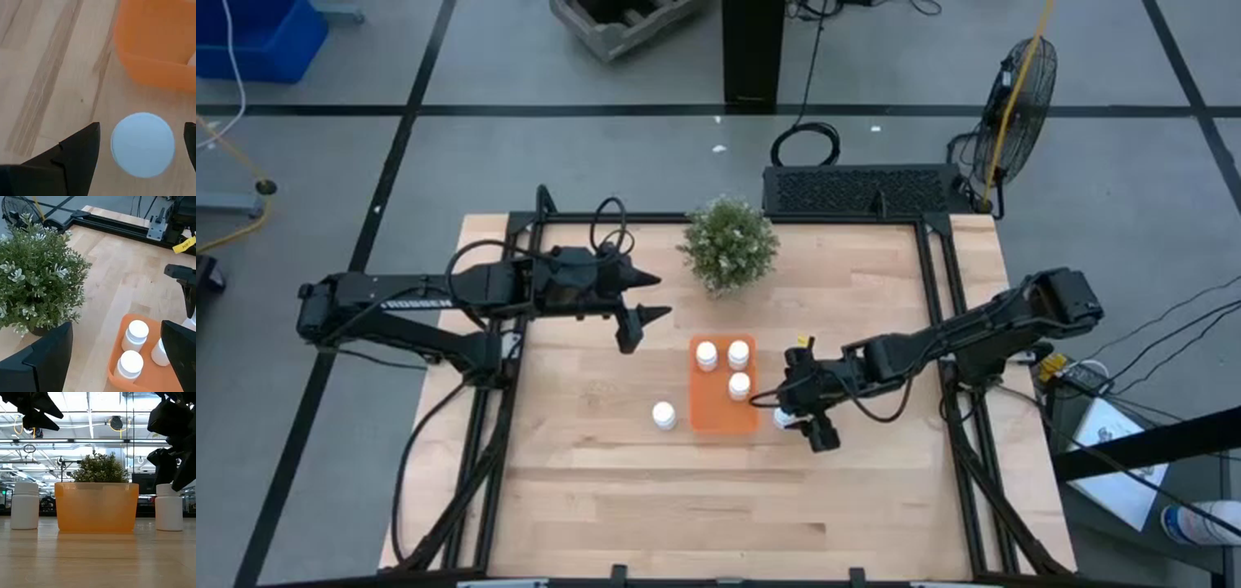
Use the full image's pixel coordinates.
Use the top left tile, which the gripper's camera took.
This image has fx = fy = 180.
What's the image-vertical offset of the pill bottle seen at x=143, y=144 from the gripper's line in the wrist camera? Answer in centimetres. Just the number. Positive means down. +0.5
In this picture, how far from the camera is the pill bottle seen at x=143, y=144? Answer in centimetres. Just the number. 10.1
